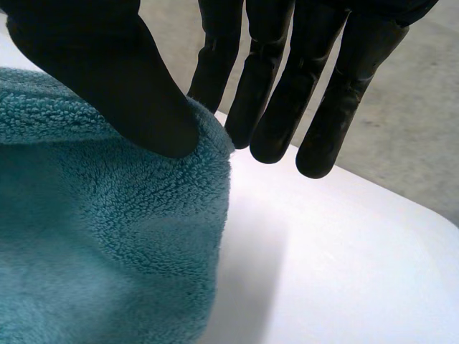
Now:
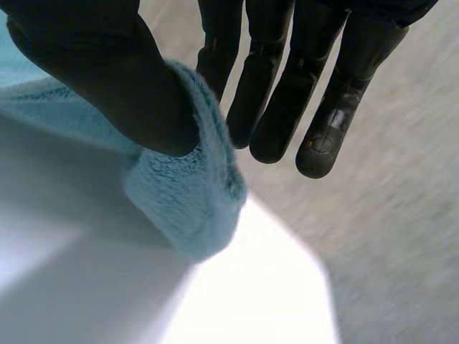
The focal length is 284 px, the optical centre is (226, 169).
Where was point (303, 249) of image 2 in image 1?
[420, 208]
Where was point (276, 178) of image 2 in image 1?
[365, 143]
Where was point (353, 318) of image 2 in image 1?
out of view
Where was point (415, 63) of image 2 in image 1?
out of view
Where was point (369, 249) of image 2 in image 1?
out of view
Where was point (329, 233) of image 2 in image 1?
[445, 183]
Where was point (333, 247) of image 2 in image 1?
[455, 196]
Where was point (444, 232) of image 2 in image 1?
out of view
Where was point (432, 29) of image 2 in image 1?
out of view
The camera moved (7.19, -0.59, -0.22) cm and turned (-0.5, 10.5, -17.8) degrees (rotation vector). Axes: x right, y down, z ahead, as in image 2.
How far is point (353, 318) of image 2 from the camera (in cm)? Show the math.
In image 1: out of view, so can't triangulate
Depth by eye ≈ 67.6 cm
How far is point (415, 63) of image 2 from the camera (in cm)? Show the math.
In image 1: out of view, so can't triangulate
Depth by eye ≈ 51.9 cm
